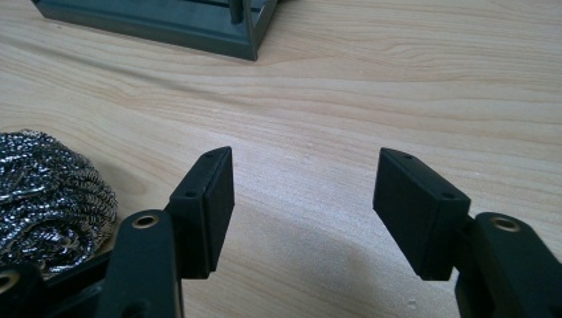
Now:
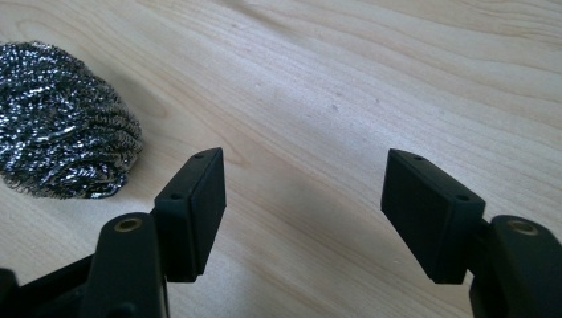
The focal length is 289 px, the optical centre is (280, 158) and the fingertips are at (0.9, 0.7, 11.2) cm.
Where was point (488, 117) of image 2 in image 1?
[455, 142]
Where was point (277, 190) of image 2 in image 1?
[260, 244]
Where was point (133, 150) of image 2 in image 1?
[103, 216]
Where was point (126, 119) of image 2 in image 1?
[100, 187]
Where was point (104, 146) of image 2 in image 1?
[72, 207]
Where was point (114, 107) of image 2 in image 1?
[88, 174]
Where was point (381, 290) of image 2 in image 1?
out of view
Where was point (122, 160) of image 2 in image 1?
[90, 224]
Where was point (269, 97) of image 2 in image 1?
[244, 160]
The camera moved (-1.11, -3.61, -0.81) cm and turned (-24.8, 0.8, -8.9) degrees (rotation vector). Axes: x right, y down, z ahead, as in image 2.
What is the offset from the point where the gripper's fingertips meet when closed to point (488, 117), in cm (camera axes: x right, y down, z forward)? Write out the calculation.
Match in image 1: (455, 142)
Lens distortion: small
With the camera's turn undone = (455, 142) rotated by (24.8, -0.8, 8.9) degrees = (478, 38)
Disparity in y = 38 − 117 = -79 px
Pixels from centre = 38 − 158 = -120 px
Depth = (focal length × move down − pixels from centre × move ahead) ÷ disparity = (289 × (-3.61) − (-120) × (-0.81)) ÷ (-79) = (-1043.29 − 97.2) ÷ (-79) = -1140.49 ÷ (-79) = 14.4 cm
Right of the camera = (x − centre x) × depth ÷ focal length = (488 − 280) × 14.4 ÷ 289 = 10.4 cm
Down from the camera = (y − centre y) × depth ÷ focal length = (117 − 158) × 14.4 ÷ 289 = -2.0 cm
From the fingertips = (right, down, depth) − fingertips = (10.4, -2.0, 14.4) − (0.9, 0.7, 11.2) = (9.5, -2.7, 3.2) cm
Between the fingers? no
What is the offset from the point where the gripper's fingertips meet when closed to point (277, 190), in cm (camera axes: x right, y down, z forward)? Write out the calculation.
Match in image 1: (260, 244)
Lens distortion: small
With the camera's turn undone = (260, 244) rotated by (24.8, -0.8, 8.9) degrees = (254, 112)
Disparity in y = 112 − 190 = -78 px
Pixels from centre = 112 − 158 = -46 px
Depth = (focal length × move down − pixels from centre × move ahead) ÷ disparity = (289 × (-3.61) − (-46) × (-0.81)) ÷ (-78) = (-1043.29 − 37.26) ÷ (-78) = -1080.55 ÷ (-78) = 13.9 cm
Right of the camera = (x − centre x) × depth ÷ focal length = (277 − 280) × 13.9 ÷ 289 = -0.1 cm
Down from the camera = (y − centre y) × depth ÷ focal length = (190 − 158) × 13.9 ÷ 289 = 1.5 cm
From the fingertips = (right, down, depth) − fingertips = (-0.1, 1.5, 13.9) − (0.9, 0.7, 11.2) = (-1.0, 0.8, 2.7) cm
Between the fingers? no
